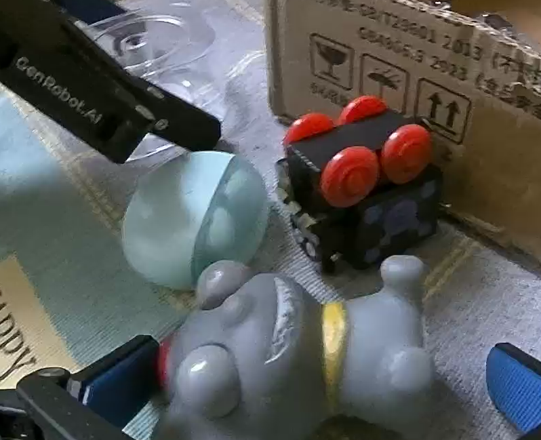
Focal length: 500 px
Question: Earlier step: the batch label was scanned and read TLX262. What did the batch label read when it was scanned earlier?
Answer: The batch label read TLX262.

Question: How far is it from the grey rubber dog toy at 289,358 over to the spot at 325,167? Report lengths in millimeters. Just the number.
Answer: 57

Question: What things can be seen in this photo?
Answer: There is a grey toy figure with a yellow band, a pale blue rounded object, a black block with red round knobs, a clear plastic cup, a cardboard box and parts of a black gripper on a patterned cloth.

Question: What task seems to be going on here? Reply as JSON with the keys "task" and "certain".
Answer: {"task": "reaching for or picking up one of the small objects on the cloth", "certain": false}

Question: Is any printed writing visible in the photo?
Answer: Yes, there is.

